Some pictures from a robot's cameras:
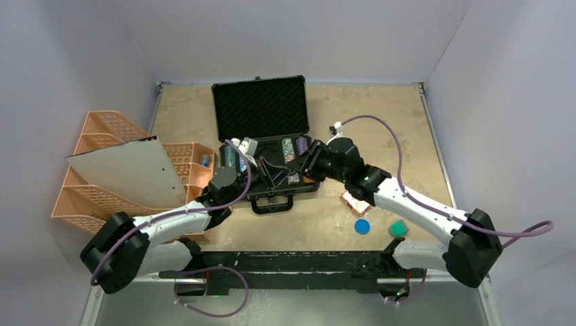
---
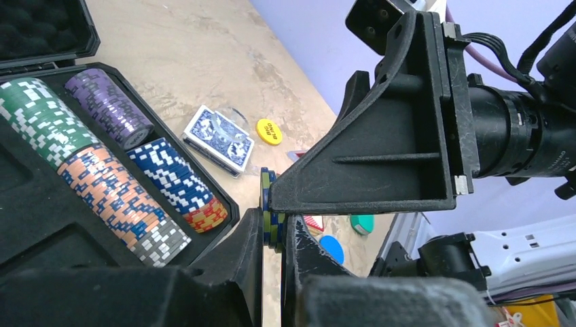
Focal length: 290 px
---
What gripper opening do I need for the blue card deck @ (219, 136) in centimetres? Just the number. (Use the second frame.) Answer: 8.9
